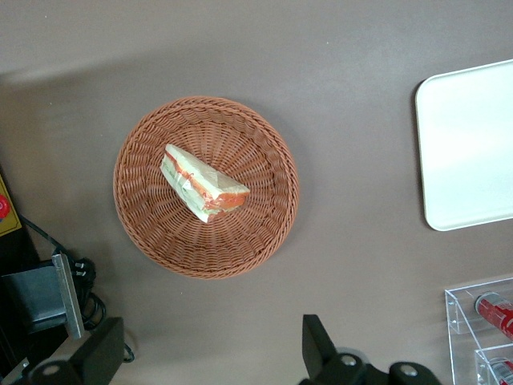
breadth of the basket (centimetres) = 28.9
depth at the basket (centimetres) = 50.7
